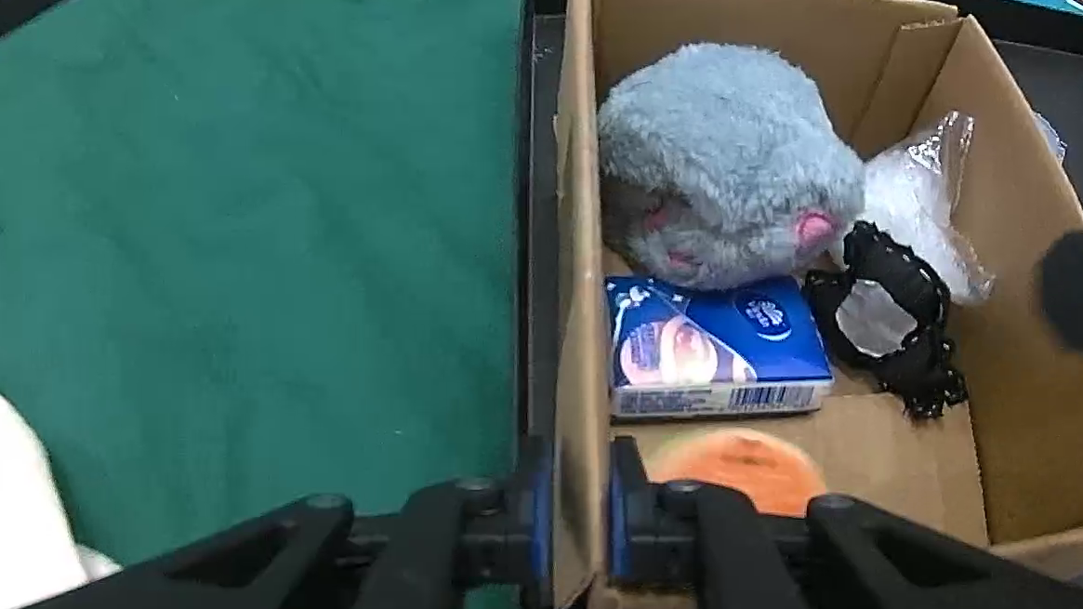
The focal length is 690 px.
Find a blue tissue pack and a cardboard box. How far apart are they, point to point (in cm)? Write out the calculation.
Blue tissue pack: at (745, 350), depth ≈ 21.0 cm
Cardboard box: at (1054, 468), depth ≈ 16.5 cm
Offset across the image ≈ 9.7 cm
Depth offset = 21.0 − 16.5 = 4.5 cm
Total distance = √(offset across the image² + depth offset²) = √(9.7² + 4.5²) = 10.7 cm
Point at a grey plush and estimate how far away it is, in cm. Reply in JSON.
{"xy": [729, 178], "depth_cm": 19.5}
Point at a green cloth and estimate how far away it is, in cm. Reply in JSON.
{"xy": [207, 217], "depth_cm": 28.1}
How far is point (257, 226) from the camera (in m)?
0.279
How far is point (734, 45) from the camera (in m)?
0.236
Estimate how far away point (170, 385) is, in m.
0.237
